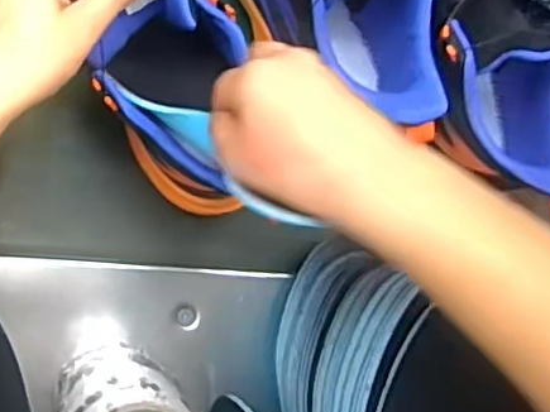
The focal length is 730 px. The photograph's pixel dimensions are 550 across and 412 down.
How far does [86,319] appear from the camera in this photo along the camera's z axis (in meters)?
0.567

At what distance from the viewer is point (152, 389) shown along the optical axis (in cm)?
40.7

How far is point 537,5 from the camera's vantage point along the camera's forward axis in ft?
1.471

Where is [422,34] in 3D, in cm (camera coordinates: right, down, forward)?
(7.9, -10.1, 46.0)

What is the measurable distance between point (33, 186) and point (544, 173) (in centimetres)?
31.6

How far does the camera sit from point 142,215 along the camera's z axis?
1.680 ft

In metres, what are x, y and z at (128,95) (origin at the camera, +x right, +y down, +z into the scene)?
(-0.084, -0.062, 0.402)

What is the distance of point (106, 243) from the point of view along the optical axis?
0.510m

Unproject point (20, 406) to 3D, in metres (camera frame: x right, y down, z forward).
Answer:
(-0.169, 0.133, 0.465)

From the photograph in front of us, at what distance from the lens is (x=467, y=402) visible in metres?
0.406

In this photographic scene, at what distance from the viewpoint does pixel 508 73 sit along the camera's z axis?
554 mm

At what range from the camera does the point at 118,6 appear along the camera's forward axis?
0.351 m

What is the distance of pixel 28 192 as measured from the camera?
478mm
